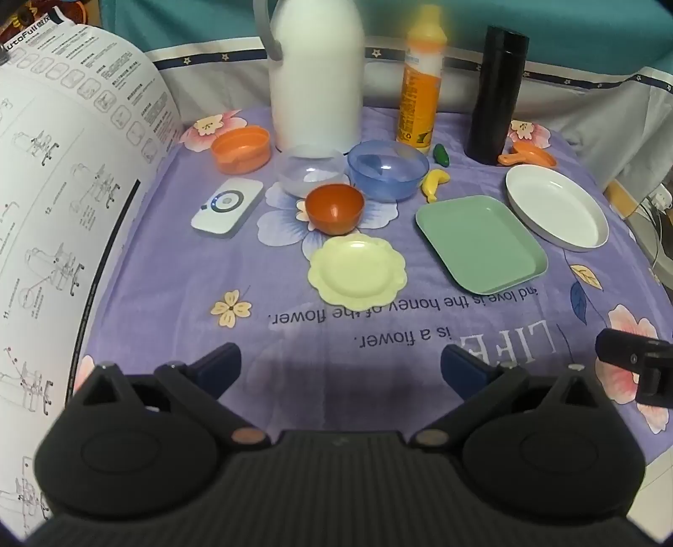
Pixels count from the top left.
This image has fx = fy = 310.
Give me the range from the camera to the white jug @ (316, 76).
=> 34.9 cm
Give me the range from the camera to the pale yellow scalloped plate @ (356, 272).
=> 30.9 cm
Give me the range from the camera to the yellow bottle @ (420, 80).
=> 34.9 cm
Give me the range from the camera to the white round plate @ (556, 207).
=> 38.4 cm
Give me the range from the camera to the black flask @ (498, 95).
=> 36.3 cm
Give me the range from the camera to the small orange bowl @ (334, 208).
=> 35.0 cm
